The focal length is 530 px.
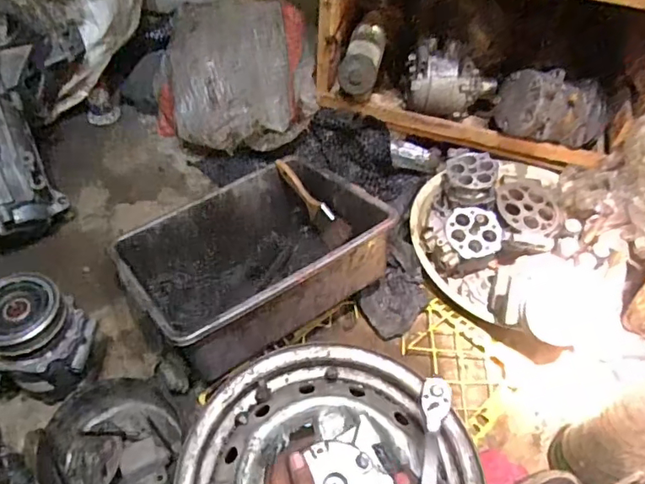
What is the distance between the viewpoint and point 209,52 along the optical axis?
1.080m

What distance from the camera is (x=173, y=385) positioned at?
0.780 meters

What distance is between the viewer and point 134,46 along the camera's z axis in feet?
4.130

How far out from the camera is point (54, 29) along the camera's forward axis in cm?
104.1

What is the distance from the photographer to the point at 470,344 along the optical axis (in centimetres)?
88.2

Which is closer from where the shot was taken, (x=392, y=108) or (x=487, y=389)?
(x=487, y=389)

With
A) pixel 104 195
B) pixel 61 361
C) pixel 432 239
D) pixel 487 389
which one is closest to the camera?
pixel 61 361

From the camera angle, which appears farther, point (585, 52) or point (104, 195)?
point (104, 195)

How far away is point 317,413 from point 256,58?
737 millimetres

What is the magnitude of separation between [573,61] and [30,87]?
1035mm

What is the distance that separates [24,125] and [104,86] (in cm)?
26.8

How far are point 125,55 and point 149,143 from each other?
25.4cm

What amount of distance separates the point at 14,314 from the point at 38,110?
55.3 cm

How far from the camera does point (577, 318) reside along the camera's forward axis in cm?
92.2

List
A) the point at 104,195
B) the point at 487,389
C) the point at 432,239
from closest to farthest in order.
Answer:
the point at 487,389 < the point at 432,239 < the point at 104,195

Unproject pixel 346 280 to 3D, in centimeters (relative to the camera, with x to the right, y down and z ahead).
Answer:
(3.6, 5.9, 82.1)

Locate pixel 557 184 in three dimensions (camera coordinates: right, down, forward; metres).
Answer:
(0.455, -0.111, 1.047)

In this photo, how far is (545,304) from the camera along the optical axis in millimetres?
918

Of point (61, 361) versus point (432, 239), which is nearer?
point (61, 361)

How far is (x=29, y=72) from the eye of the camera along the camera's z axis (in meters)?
1.028

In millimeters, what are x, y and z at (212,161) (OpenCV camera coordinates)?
(-232, -169, 1118)

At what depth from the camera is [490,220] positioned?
2.999 feet

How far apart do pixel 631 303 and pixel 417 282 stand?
354 mm
